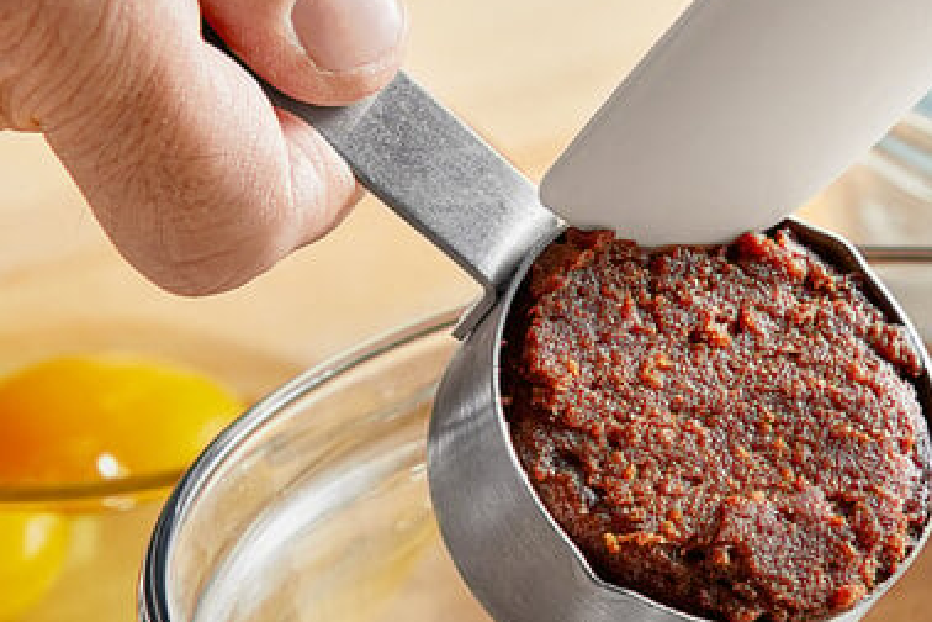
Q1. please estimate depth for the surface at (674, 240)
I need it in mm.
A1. 414

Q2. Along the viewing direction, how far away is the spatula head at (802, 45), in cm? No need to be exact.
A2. 40

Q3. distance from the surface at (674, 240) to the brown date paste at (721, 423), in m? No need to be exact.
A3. 0.02

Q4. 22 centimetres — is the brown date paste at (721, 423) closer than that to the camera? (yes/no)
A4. No

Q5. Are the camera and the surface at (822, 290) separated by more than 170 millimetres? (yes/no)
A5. Yes

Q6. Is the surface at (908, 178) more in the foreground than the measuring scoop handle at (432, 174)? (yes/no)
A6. No

